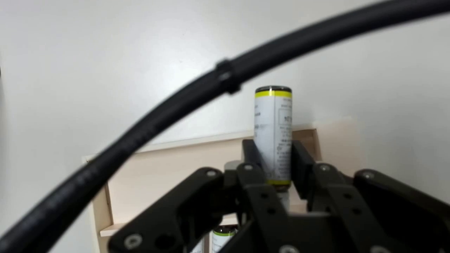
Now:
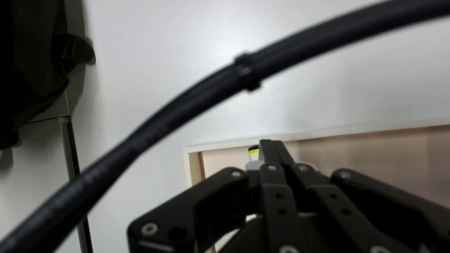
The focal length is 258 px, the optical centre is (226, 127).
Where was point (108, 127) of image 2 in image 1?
[13, 140]
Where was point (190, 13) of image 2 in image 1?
[94, 36]
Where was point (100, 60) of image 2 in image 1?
[5, 75]
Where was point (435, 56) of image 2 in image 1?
[284, 81]
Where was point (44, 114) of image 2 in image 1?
out of view
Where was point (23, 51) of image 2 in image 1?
out of view
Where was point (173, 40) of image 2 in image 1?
[79, 59]
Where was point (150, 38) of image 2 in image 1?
[56, 56]
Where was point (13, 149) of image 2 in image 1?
out of view
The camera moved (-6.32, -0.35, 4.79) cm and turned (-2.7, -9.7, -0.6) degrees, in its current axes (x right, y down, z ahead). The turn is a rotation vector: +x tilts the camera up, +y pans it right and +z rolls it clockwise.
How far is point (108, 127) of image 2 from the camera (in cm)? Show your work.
Same point in image 1: (13, 140)
Lens distortion: small
Corrected for the turn = (13, 140) rotated by (2.7, 9.7, 0.6) degrees = (78, 125)
Shift in x = 78 - 108 = -30 px
Pixels from centre = 78 - 226 = -148 px
Depth = (focal length * move right - pixels from centre * move ahead) / shift = (258 * (-6.32) - (-148) * 4.79) / (-30) = (-1630.56 - (-708.92)) / (-30) = -921.64 / (-30) = 30.7 cm
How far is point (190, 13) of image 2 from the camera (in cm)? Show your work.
Same point in image 1: (94, 36)
Lens distortion: small
Corrected for the turn = (94, 36) rotated by (2.7, 9.7, 0.6) degrees = (144, 28)
Shift in x = 144 - 190 = -46 px
Pixels from centre = 144 - 226 = -82 px
Depth = (focal length * move right - pixels from centre * move ahead) / shift = (258 * (-6.32) - (-82) * 4.79) / (-46) = (-1630.56 - (-392.78)) / (-46) = -1237.78 / (-46) = 26.9 cm
